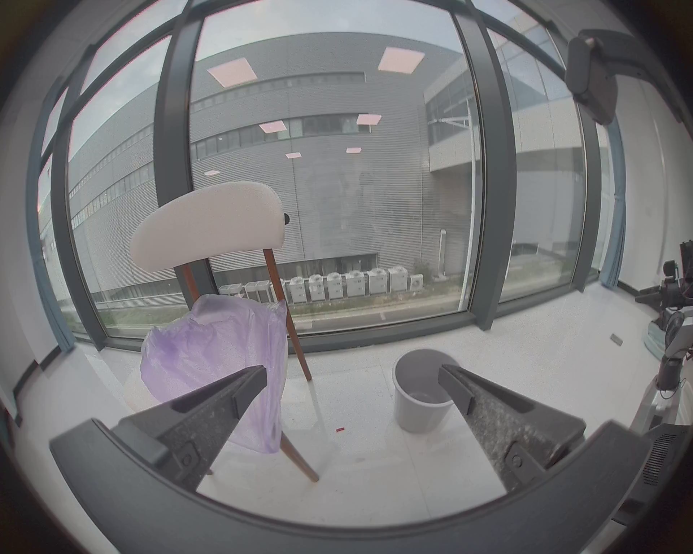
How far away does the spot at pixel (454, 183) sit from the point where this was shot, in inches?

30.0 in.

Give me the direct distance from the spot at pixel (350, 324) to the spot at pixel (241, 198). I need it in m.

0.760 m.

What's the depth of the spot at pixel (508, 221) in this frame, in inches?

26.7 in.

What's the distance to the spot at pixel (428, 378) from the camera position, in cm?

58.9 cm.

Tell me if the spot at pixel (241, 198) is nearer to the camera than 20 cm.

No.

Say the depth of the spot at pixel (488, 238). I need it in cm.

81.2 cm.

